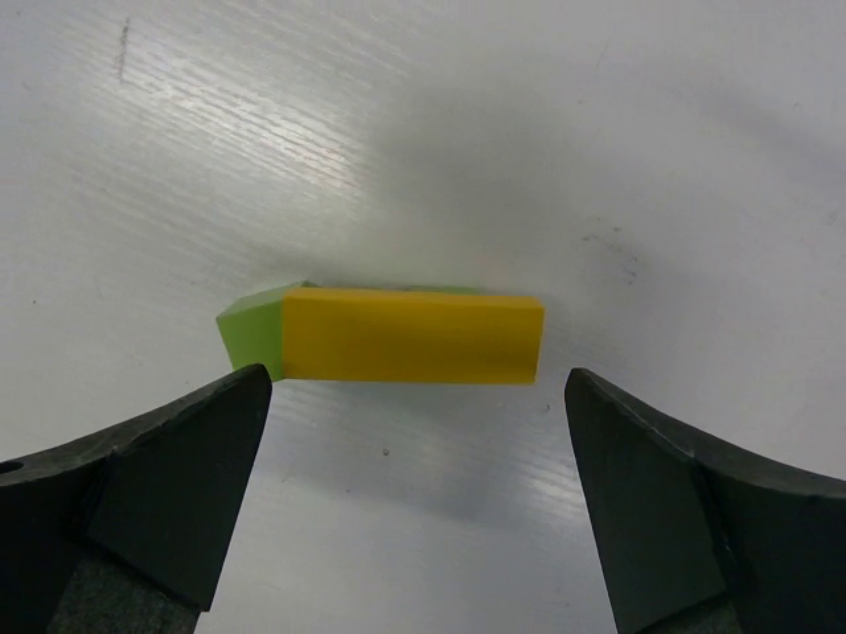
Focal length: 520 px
In the camera view, which side of the green block seen at <251, 322>, left or right, faces toward the gripper? right
If the gripper and the green block seen at <251, 322> were listed in the camera's left-to-right order, would the green block seen at <251, 322> come first? yes
